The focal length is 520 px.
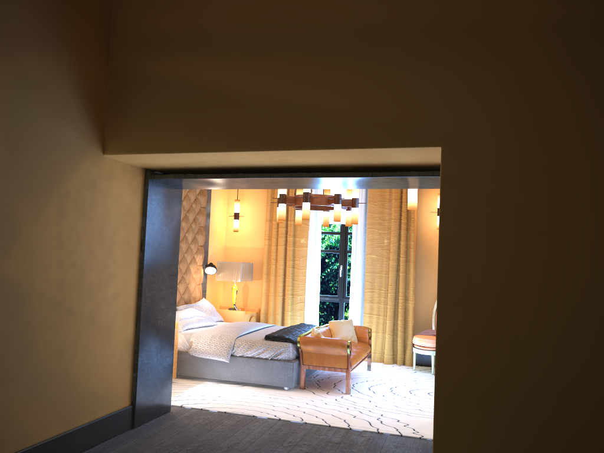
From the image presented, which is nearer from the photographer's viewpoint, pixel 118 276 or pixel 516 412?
pixel 516 412

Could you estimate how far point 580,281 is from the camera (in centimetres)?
299

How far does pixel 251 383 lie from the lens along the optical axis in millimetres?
5991

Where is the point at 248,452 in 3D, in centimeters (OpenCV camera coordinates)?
(-41, 162, 394)

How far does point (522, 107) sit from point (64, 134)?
9.78 ft

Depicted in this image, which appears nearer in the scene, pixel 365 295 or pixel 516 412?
pixel 516 412

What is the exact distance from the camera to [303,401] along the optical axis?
17.8ft

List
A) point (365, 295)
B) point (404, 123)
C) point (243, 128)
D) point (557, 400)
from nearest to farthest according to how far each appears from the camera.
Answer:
point (557, 400)
point (404, 123)
point (243, 128)
point (365, 295)

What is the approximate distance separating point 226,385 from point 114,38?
3843mm

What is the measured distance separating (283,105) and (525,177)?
1.62 metres

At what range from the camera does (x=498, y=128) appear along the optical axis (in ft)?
10.4

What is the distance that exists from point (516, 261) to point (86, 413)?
318 centimetres

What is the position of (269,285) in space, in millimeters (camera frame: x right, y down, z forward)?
(-516, 775, 8394)

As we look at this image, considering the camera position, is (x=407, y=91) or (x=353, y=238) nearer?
(x=407, y=91)

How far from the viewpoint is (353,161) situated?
381 centimetres

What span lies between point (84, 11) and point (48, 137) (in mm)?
1013

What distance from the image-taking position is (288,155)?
3703 mm

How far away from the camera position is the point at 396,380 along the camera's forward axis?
6698mm

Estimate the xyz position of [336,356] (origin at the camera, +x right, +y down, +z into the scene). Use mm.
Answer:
(389, 1342, 5896)

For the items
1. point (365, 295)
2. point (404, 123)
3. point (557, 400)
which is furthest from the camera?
point (365, 295)

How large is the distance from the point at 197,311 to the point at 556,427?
16.8ft

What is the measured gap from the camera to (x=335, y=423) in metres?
4.74

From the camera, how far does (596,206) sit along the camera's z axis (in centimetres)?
299
